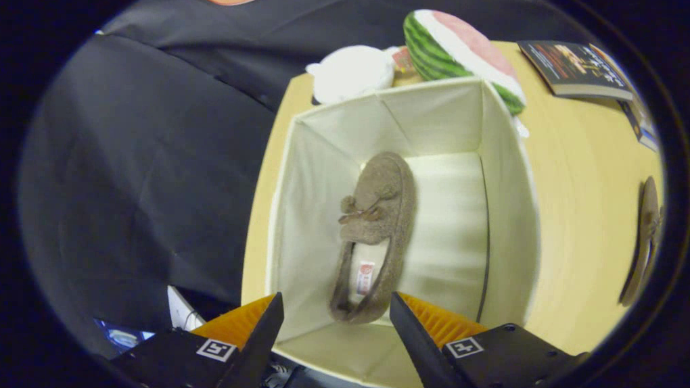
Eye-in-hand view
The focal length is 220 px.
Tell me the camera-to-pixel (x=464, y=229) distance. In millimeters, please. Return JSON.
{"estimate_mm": 239}
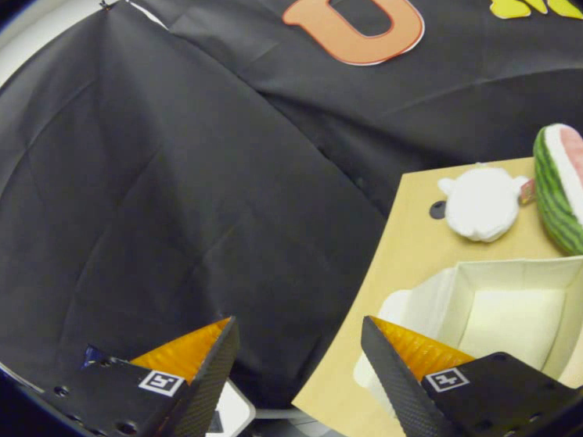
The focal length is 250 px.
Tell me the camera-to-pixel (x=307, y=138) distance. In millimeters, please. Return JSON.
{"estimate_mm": 889}
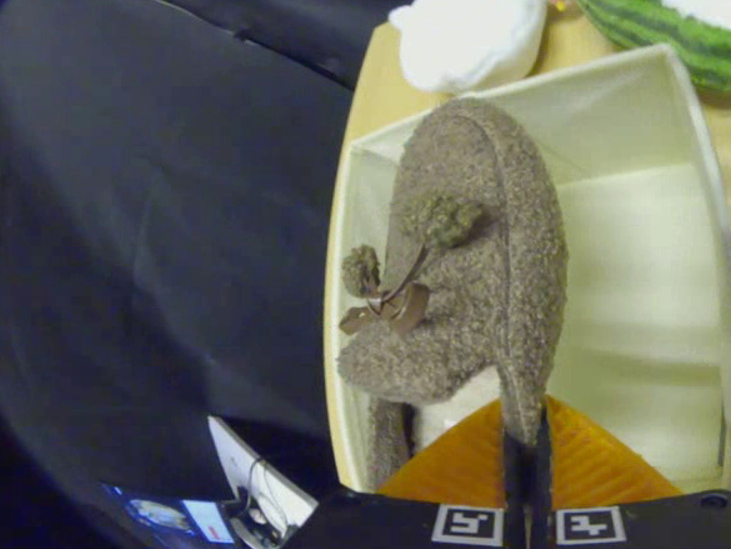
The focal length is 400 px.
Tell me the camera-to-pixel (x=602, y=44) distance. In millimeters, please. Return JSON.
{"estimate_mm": 266}
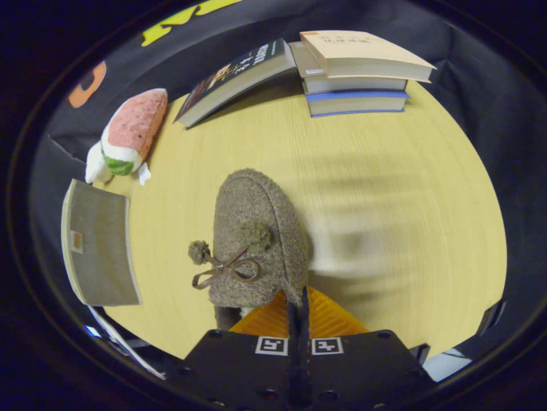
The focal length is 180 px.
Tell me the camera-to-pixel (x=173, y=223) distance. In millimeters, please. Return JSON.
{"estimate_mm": 266}
